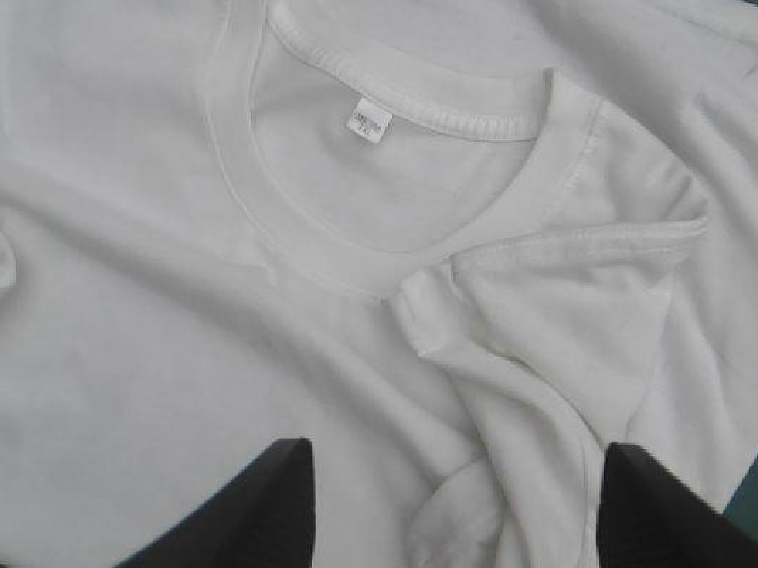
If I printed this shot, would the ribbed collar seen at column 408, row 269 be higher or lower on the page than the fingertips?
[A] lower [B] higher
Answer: B
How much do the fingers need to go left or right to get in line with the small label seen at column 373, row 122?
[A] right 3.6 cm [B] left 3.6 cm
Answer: B
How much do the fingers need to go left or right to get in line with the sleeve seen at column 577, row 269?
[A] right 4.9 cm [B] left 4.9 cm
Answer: A
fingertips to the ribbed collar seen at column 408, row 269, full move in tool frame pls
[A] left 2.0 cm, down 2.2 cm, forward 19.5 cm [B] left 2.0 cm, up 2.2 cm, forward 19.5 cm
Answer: A
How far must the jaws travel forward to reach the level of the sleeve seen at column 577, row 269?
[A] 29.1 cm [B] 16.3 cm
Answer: B
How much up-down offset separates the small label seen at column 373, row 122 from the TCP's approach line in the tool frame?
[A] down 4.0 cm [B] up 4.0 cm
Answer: B
